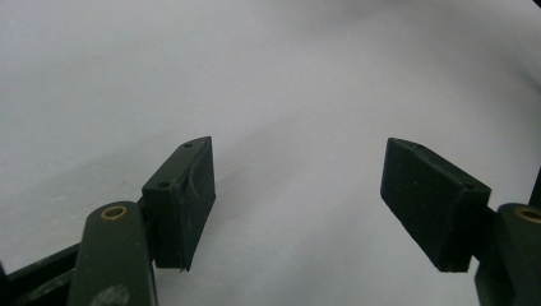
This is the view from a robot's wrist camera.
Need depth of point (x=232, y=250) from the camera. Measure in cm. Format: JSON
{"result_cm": 12.5}

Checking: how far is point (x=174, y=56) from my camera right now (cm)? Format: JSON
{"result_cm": 15.3}

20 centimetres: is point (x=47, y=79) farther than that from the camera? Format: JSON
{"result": false}

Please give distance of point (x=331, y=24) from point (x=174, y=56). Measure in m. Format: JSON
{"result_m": 0.128}

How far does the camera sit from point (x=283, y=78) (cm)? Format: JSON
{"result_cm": 17.7}

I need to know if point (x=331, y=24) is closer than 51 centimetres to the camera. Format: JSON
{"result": true}

